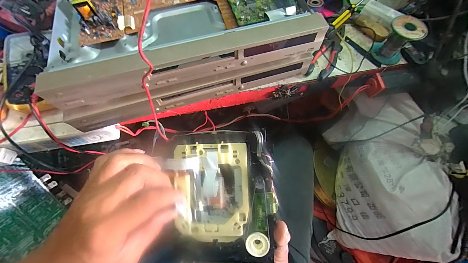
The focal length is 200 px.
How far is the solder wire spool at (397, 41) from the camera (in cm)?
39.2
